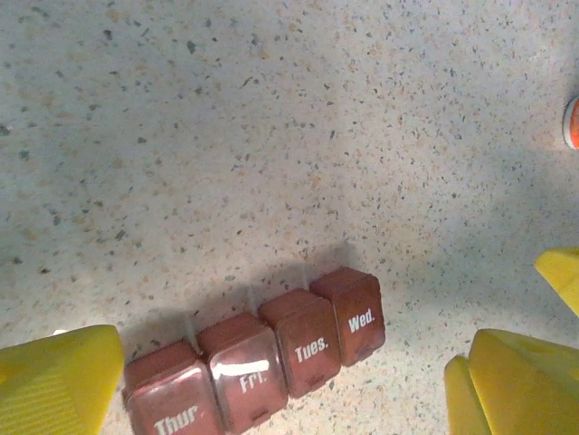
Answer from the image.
What distance is the containers @ (272,358) from the camera at?
A. 52 mm B. 234 mm C. 142 mm D. 86 mm
C.
Camera distance of pixel (50,315)?
A. 72 mm B. 119 mm
B.
Distance from the containers @ (272,358) to pixel (232,59)?
A. 58 mm B. 121 mm C. 13 mm D. 28 mm
B.
